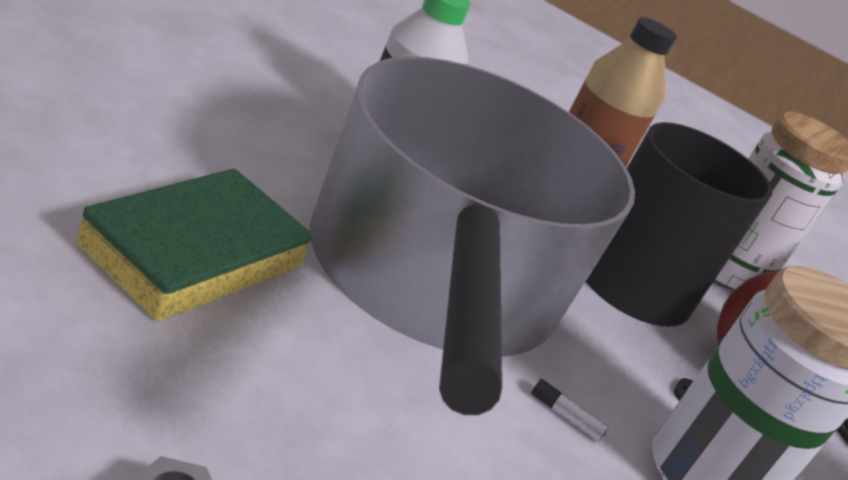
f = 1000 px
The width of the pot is sixteen centimetres.
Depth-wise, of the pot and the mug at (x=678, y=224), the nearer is the pot.
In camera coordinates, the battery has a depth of fifty-four centimetres.
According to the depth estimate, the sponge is fifty-one centimetres from the camera.
